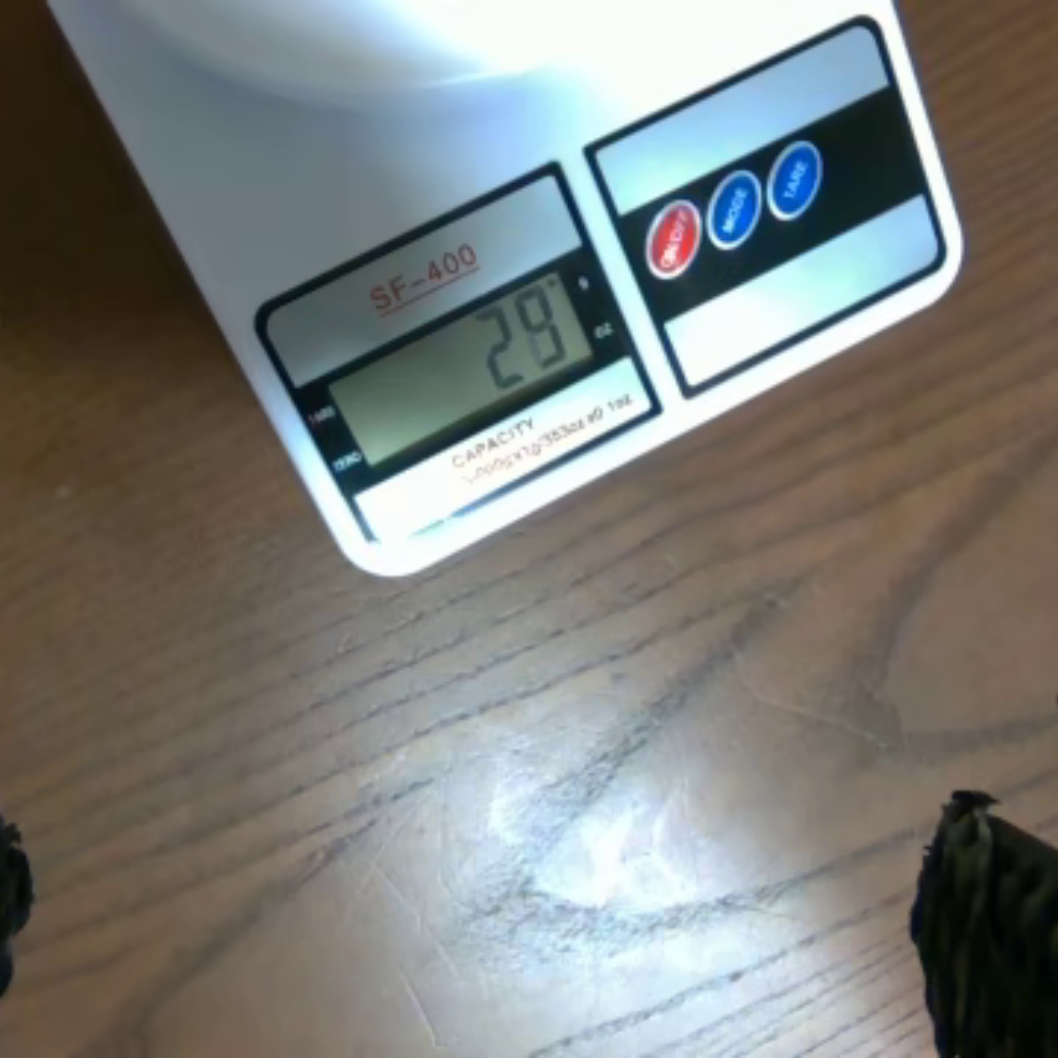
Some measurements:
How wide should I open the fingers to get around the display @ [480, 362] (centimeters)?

1.8 centimeters

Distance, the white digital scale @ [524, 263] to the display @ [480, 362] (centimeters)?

2.1 centimeters

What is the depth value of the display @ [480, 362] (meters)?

0.192 meters

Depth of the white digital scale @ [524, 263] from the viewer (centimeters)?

18.9 centimeters

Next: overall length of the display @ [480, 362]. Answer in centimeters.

5.1 centimeters

